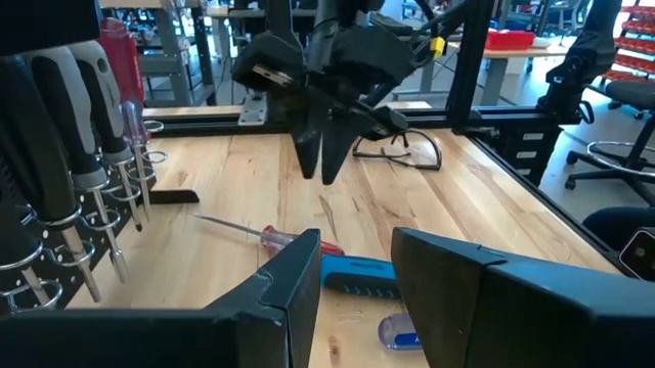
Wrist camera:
Depth check: is the spot at pixel [268, 227] in front of the spot at pixel [46, 70] from the camera's point of view? Answer: no
What's the distance from my viewpoint to the spot at pixel [509, 246]? Answer: approx. 380 mm
Please determine how far apart the spot at pixel [268, 227] and the spot at pixel [209, 167] are. Answer: approx. 220 mm
Using depth, how far is the spot at pixel [355, 185] from the spot at pixel [331, 80]? Answer: approx. 216 mm
how far apart the spot at pixel [263, 58] and the spot at pixel [509, 246] Answer: approx. 332 mm
Say the depth of the spot at pixel [331, 80]. Answer: approx. 304 mm
camera to the spot at pixel [209, 167] distance pls Answer: approx. 540 mm
